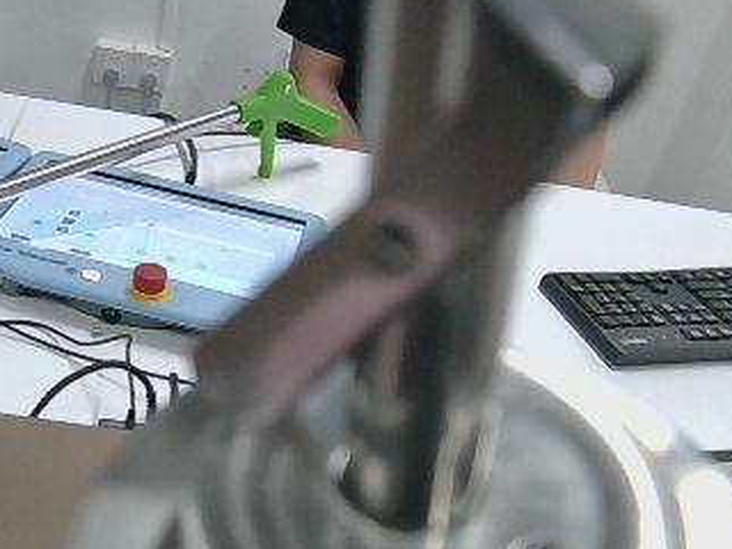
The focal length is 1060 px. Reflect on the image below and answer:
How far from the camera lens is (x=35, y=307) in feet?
2.834

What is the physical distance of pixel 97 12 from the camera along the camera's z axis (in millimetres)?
2437

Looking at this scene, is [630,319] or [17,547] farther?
[630,319]

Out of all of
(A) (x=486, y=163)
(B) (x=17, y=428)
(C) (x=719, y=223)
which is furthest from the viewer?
(C) (x=719, y=223)

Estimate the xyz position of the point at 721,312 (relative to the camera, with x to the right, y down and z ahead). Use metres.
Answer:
(0.356, 0.040, 1.111)

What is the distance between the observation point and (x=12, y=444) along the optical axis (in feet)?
1.884

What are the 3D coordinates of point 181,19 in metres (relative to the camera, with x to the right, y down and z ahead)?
(-0.425, -0.585, 2.464)

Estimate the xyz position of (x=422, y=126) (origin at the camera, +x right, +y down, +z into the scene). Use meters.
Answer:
(0.006, -0.016, 0.119)

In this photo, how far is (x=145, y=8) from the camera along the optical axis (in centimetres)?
243.9

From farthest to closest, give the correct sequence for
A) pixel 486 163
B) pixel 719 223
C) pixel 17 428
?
pixel 719 223 → pixel 17 428 → pixel 486 163

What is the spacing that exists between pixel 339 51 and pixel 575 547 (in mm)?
1494

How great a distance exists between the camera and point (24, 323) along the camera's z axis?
2.765ft

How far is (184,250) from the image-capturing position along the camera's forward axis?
94.7 centimetres

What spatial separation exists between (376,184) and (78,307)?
78.8 cm

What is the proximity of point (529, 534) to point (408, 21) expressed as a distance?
7.2cm

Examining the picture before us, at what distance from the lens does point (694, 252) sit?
1.260m

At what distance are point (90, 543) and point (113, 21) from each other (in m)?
2.439

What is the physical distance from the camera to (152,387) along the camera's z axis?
79.4cm

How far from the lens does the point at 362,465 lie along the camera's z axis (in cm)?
14.3

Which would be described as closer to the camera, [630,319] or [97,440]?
[97,440]

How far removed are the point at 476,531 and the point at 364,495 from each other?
0.65 inches

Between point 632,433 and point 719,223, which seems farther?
point 719,223

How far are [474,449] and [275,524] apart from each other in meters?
0.029
